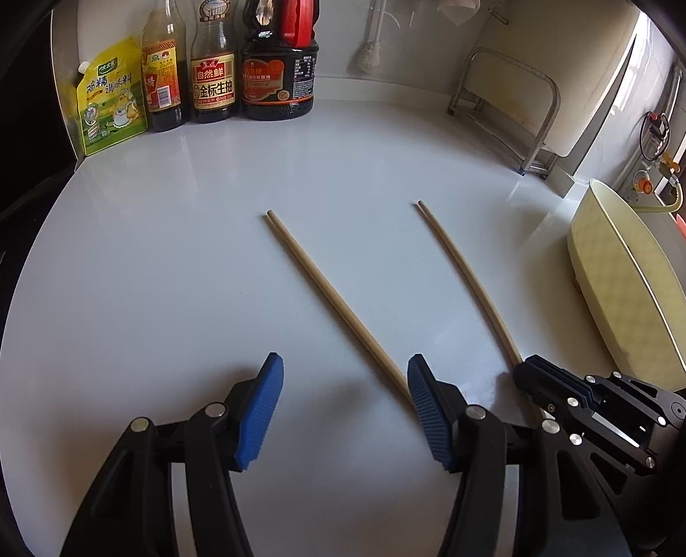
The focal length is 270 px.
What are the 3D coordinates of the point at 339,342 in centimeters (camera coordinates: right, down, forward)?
(-0.2, 3.5, 14.4)

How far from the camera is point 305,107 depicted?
0.312 meters

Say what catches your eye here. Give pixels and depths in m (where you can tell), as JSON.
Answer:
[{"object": "metal rack", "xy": [510, 110], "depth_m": 0.312}, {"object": "yellow seasoning pouch", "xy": [109, 96]}]

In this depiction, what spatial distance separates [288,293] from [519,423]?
16.7cm

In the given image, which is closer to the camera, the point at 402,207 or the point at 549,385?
the point at 549,385

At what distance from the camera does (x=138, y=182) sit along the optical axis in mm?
210

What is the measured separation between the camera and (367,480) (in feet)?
0.337

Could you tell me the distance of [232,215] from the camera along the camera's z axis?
191mm

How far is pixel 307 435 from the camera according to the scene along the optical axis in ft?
0.372

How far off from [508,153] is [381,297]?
0.366m

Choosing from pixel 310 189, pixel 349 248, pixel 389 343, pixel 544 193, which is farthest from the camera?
pixel 544 193

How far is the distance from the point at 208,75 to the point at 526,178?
471mm

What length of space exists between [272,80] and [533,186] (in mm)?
387

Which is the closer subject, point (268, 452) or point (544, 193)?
point (268, 452)

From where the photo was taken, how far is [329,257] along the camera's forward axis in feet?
0.585

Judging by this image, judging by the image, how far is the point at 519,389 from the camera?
0.451 ft

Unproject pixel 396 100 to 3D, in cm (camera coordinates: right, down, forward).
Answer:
(9.5, -32.3, 40.7)

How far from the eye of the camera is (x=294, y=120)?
1.016ft
